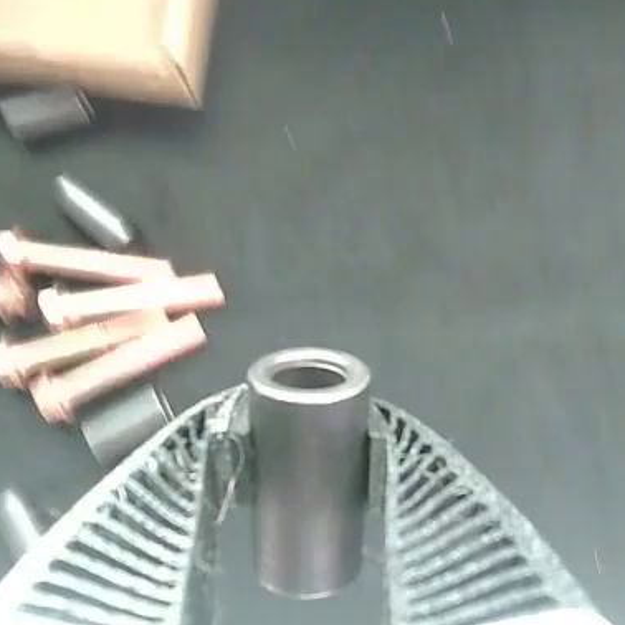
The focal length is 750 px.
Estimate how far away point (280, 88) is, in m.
0.361
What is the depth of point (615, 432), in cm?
32.3
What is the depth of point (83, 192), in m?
0.329
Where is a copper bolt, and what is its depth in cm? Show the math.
Location: (57, 395)
Edge pixels: (37, 405), (205, 336)
Size in pixels = √((205 - 37)² + (405 - 336)²) = 182 px
Physical size ≈ 7.5 cm
Distance = focal length · physical size / size in pixels = 750 · 7.5 / 182 = 30.9 cm
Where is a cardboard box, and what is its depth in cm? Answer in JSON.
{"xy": [98, 2], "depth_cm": 35.3}
